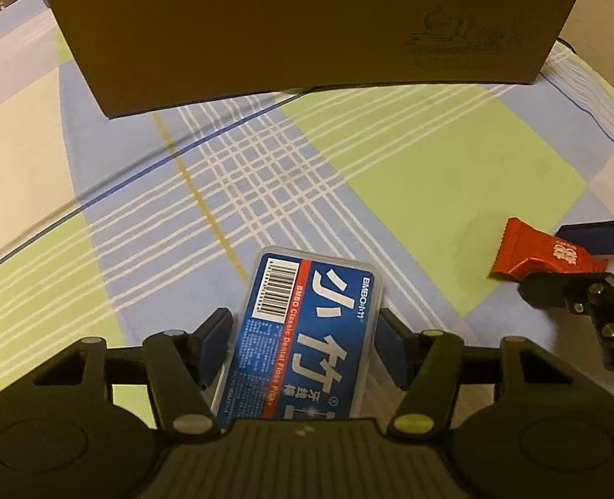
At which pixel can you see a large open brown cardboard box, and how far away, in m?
[314, 20], 0.187 m

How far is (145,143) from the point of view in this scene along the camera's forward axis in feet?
0.729

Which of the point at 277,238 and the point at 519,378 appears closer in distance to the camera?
the point at 519,378

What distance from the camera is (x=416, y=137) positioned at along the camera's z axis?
22.6cm

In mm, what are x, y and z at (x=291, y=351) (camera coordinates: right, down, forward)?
(-6, 38, 136)

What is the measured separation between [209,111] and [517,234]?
0.202 m

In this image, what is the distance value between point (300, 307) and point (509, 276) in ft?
0.395

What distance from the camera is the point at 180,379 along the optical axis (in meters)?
0.078

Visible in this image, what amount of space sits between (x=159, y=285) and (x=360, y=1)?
19.1 cm

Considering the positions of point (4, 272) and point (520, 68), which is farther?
point (520, 68)

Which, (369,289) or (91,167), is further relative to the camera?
(91,167)

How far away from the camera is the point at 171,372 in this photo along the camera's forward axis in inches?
3.17

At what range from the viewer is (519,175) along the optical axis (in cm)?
21.3

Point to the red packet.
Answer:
(536, 253)

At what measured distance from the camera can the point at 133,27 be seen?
0.168 m

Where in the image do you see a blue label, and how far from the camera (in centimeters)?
[309, 323], 14.1 centimeters

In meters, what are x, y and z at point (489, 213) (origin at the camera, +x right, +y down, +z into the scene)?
(0.107, -0.020, 0.202)

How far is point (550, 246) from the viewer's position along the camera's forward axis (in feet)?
0.539

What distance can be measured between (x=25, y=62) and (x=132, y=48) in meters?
0.217

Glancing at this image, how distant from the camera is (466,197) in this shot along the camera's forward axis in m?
0.206
